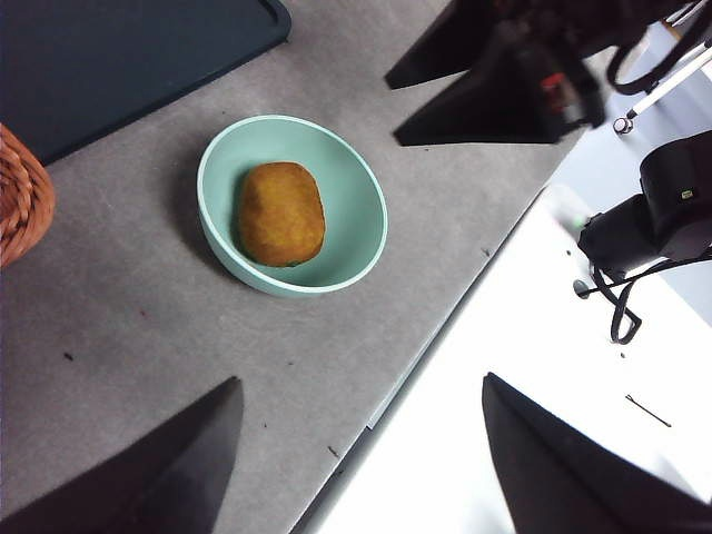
the surface at (664, 310) compared to the teal bowl at (363, 188), nearer: the teal bowl at (363, 188)
the surface at (293, 293) compared to the surface at (287, 135), nearer: the surface at (293, 293)
the surface at (151, 454) compared to the flat black tray at (111, 55), nearer: the surface at (151, 454)
the orange-brown fruit at (280, 214) compared to the surface at (210, 36), nearer: the orange-brown fruit at (280, 214)
